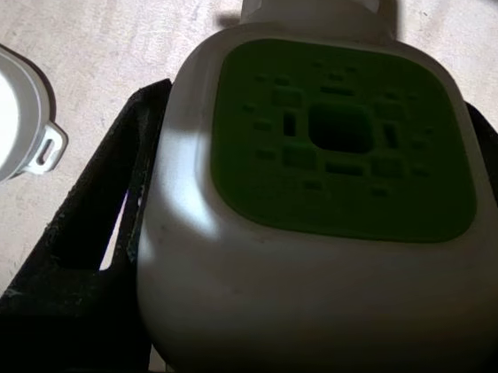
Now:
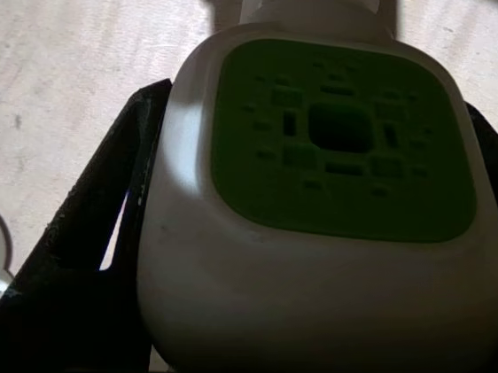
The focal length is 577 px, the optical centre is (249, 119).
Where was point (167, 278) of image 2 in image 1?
on the gripper
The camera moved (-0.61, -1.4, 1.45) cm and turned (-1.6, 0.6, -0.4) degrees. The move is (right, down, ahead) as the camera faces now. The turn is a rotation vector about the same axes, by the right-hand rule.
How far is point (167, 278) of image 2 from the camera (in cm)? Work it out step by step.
In image 1: it moves with the camera, so can't triangulate
Depth ≈ 7.5 cm
